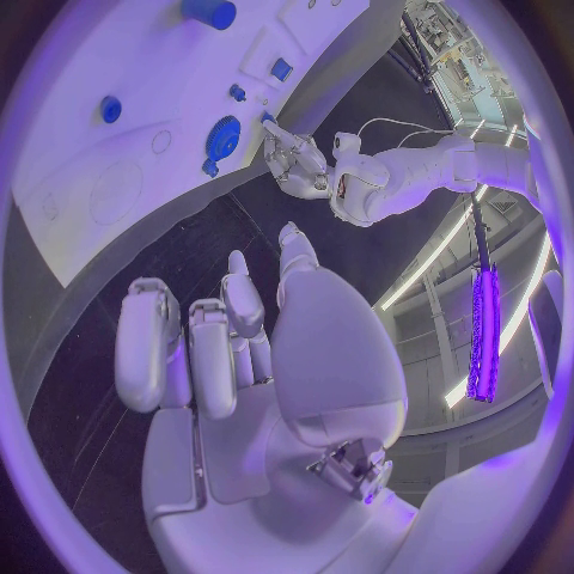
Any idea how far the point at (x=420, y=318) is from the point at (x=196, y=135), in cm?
349.9 cm.
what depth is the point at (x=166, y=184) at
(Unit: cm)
16.3 cm.
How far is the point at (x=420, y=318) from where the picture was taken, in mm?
2308 mm.
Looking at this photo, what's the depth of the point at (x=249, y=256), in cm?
83.3 cm.
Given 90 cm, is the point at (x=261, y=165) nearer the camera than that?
Yes.
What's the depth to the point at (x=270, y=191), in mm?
905 mm.
